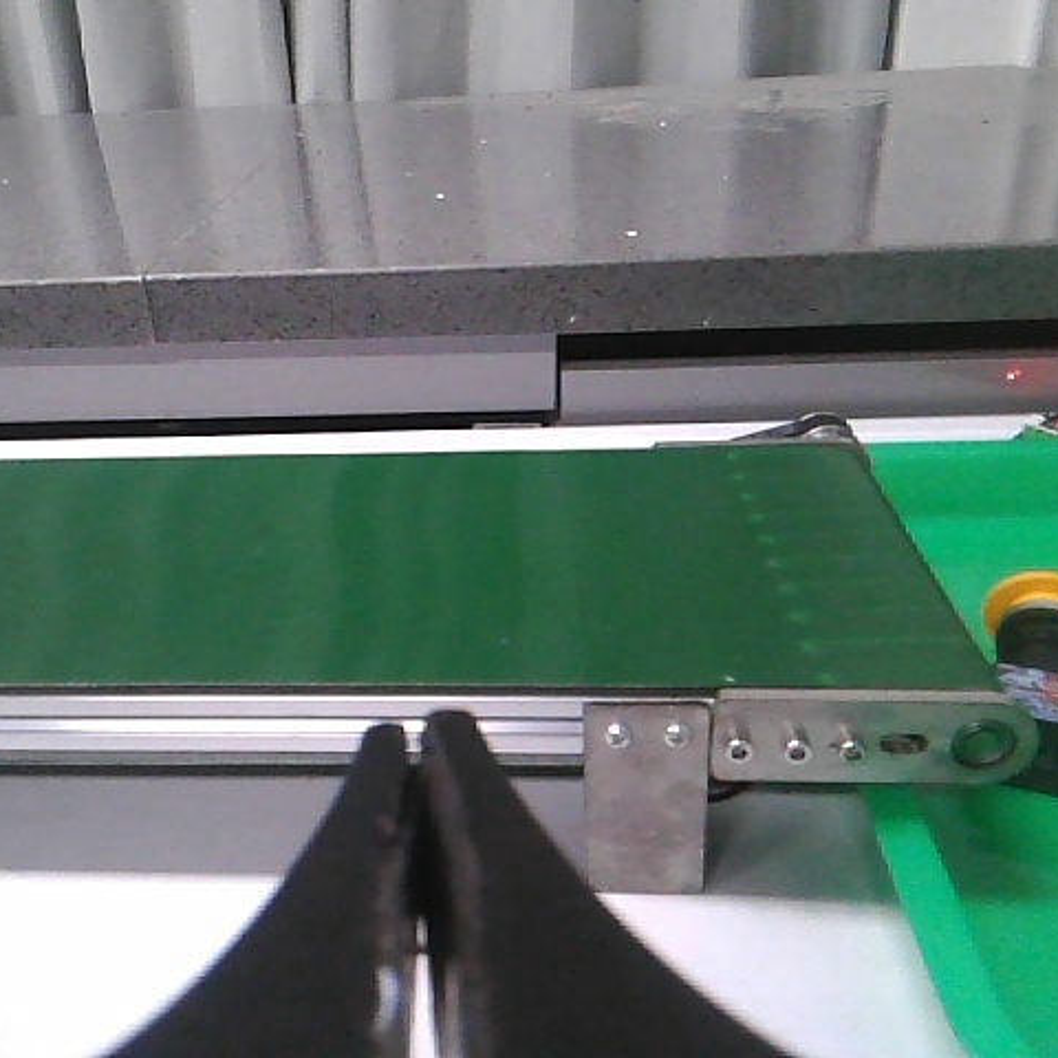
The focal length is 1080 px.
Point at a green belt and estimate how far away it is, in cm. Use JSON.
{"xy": [261, 571], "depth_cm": 35.6}
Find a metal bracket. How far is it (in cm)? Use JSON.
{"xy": [646, 792], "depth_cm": 30.2}
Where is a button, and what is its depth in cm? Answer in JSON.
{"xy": [1048, 651], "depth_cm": 35.5}
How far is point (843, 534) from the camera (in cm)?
35.6
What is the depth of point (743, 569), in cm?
34.0
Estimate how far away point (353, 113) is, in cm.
102.3
